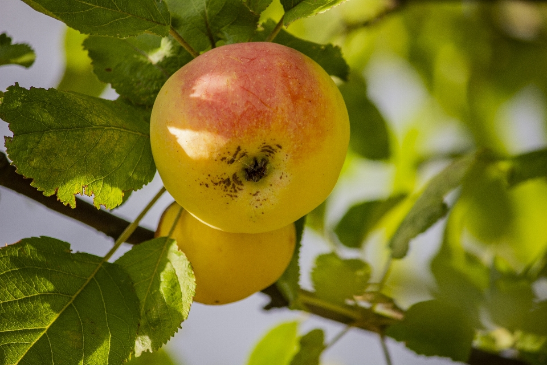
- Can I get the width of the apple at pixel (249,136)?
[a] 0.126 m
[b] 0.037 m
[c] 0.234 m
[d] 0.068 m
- d
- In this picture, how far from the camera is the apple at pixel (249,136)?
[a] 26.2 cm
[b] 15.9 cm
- a
